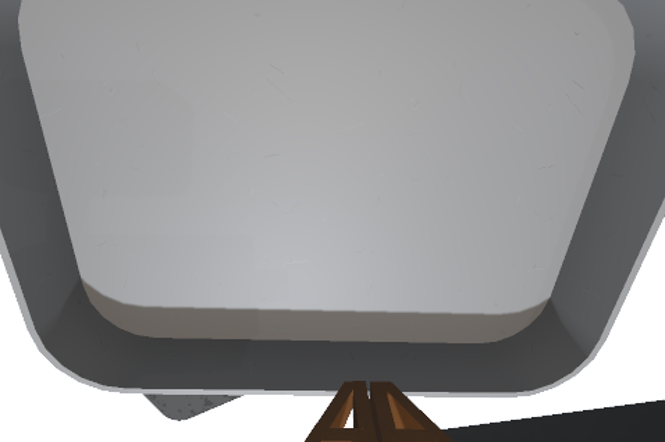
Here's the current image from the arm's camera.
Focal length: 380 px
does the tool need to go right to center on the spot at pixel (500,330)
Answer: yes
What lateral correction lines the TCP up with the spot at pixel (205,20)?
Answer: left by 6.8 centimetres
